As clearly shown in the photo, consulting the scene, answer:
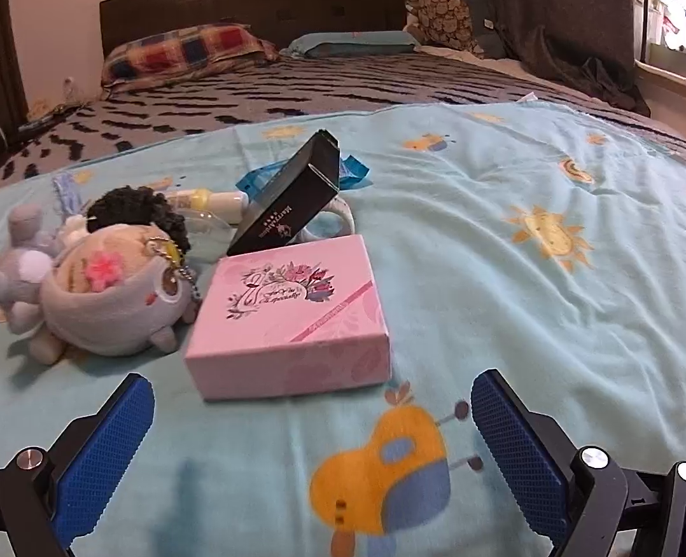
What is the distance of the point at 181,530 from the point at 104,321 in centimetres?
9.4

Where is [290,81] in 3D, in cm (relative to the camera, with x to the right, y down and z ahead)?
(-12.4, -49.5, 88.8)

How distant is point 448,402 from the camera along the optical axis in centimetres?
13.5

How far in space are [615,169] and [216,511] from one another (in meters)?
0.449

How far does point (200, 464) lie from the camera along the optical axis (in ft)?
0.397

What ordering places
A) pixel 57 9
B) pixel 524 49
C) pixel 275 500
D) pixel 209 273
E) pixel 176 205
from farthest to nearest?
1. pixel 57 9
2. pixel 524 49
3. pixel 176 205
4. pixel 209 273
5. pixel 275 500

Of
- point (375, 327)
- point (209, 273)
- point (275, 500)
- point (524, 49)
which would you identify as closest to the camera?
point (275, 500)

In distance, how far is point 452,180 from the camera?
0.298 meters

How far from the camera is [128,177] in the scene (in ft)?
1.296

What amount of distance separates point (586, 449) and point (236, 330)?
0.395 ft

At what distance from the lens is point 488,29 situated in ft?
4.240

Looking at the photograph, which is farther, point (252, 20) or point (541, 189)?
point (252, 20)

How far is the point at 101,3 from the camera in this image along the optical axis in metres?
1.248

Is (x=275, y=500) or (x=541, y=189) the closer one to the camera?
(x=275, y=500)

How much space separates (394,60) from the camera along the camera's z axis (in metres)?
1.240

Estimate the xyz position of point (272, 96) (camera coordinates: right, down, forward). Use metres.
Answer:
(-0.135, -0.357, 0.704)

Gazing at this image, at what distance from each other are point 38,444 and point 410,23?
2.052 metres

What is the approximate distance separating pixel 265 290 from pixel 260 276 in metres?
0.012

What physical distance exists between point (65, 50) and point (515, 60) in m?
2.053

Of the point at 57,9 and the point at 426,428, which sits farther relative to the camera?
the point at 57,9

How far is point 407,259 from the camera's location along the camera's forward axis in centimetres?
20.7

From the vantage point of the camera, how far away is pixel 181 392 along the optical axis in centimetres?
14.7

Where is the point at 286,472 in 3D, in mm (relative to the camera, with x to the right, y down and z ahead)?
(-18, 65, 119)
